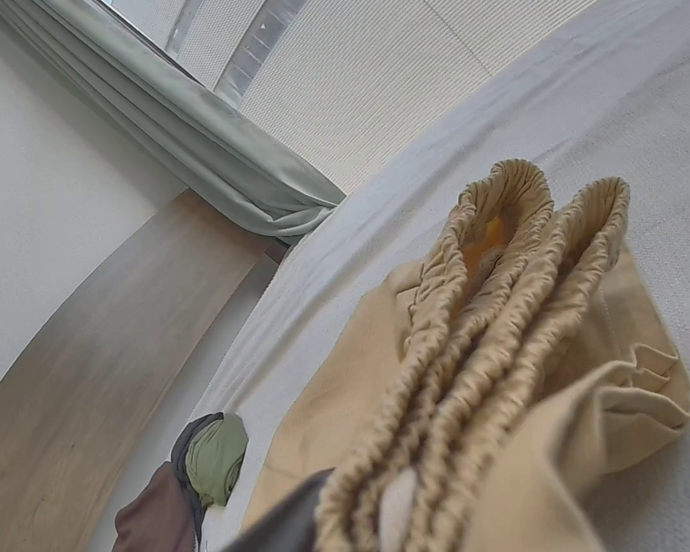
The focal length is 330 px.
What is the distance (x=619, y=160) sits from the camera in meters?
0.165

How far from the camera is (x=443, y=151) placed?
22.05 inches

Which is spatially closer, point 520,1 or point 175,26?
point 520,1

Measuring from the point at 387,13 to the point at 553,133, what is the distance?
2.891 feet

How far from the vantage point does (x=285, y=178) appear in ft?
3.819

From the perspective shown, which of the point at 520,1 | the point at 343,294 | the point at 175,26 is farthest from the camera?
the point at 175,26

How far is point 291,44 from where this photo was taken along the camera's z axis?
1.012 meters

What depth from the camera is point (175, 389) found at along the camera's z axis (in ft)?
3.020

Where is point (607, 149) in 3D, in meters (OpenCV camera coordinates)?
(0.178, -0.093, 0.181)

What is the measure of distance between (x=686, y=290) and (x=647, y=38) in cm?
35.7

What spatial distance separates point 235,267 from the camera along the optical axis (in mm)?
1195

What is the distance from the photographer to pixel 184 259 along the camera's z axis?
110.5 centimetres

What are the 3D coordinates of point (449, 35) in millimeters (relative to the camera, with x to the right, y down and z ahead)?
(276, -708, 826)

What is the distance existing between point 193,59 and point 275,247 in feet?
2.641

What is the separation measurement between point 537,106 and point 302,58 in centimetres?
94.6

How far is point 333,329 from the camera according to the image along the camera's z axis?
38.8 centimetres

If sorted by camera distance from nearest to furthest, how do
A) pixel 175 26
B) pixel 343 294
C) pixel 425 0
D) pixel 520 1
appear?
pixel 343 294
pixel 520 1
pixel 425 0
pixel 175 26

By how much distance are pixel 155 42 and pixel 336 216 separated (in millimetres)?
1055

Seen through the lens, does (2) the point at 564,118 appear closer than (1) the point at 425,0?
Yes

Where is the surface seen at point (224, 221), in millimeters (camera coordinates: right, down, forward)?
(-462, -207, 1263)

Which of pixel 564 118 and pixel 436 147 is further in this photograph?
pixel 436 147

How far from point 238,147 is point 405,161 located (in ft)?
2.041

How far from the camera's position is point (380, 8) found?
33.42 inches
